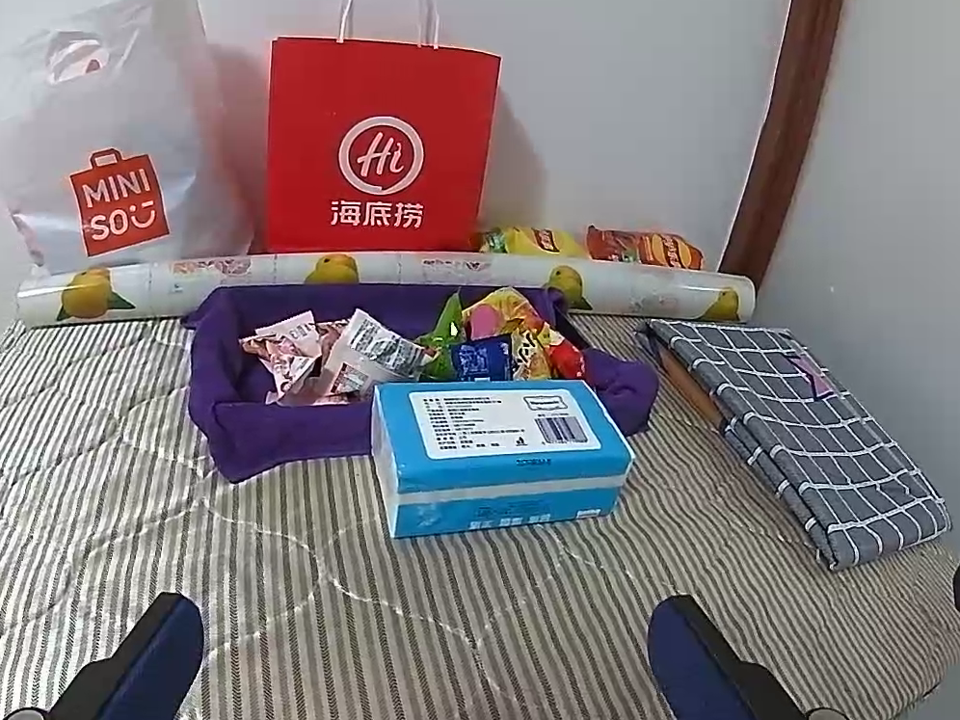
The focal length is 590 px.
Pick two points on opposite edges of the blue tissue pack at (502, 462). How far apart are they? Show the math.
Physical span ~ 9.8 cm
Edge pixels: (496, 381), (508, 526)
Span in the image = sqrt((508 - 496)**2 + (526 - 381)**2) = 145 px
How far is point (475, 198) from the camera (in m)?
0.594
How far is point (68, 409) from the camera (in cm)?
42.4
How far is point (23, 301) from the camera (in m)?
0.479
